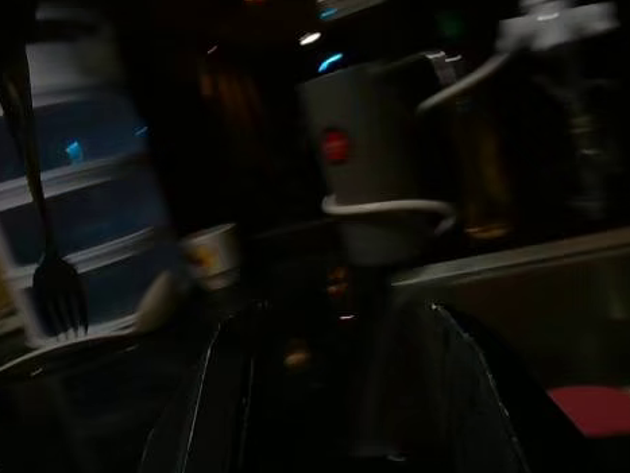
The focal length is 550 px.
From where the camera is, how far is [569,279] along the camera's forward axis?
580 mm

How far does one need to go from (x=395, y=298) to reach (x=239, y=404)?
19.18 inches

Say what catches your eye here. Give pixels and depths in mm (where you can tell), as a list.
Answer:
- white stacked container [76,192]: 672 mm
- fork [45,231]
- grey electric kettle [364,163]

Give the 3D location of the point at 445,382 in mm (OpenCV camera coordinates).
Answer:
(24, 27, 102)

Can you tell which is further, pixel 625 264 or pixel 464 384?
pixel 625 264

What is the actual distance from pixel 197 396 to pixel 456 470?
0.045 meters

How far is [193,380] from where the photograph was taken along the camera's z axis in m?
0.083

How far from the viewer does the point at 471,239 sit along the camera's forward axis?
66.1 centimetres

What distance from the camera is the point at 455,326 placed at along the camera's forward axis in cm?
10.2

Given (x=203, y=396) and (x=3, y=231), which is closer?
(x=203, y=396)

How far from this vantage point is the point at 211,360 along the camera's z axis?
87mm

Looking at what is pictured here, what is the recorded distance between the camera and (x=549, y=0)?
1.747ft

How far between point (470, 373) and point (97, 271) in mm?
639

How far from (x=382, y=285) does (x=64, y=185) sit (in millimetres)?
406

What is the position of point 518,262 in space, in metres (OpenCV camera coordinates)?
(0.213, 0.026, 0.574)

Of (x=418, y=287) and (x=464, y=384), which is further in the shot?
(x=418, y=287)

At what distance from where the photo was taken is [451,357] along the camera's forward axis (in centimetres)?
10.1

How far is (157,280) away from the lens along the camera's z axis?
681 mm
